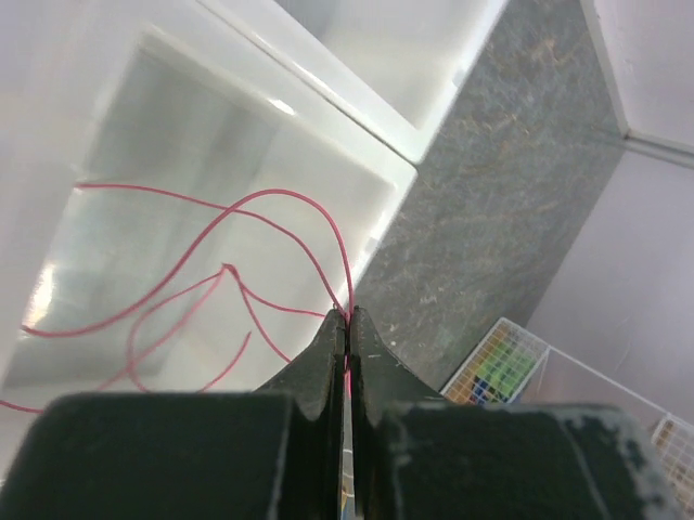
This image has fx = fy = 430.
<question>Camera distance of pixel (278, 387)? Tell me briefly.</question>
<answer>Close to 7.9 cm.</answer>
<question>Which object lies further away from the lens, pixel (490, 67) or pixel (290, 367)? Answer in a sentence.</question>
<answer>Pixel (490, 67) lies farther out.</answer>
<question>How far back is pixel (557, 87) relative to pixel (195, 384), as seen by the camera? Answer in a sentence.</question>
<answer>I'd say 20.5 cm.</answer>
<question>Which lies at a shorter distance from the camera: pixel (36, 20) or pixel (135, 185)? Answer in a sentence.</question>
<answer>It's pixel (36, 20).</answer>
<question>Estimate the distance that separates pixel (490, 67) and pixel (195, 384). Tell me briefly.</question>
<answer>About 29.4 cm.</answer>
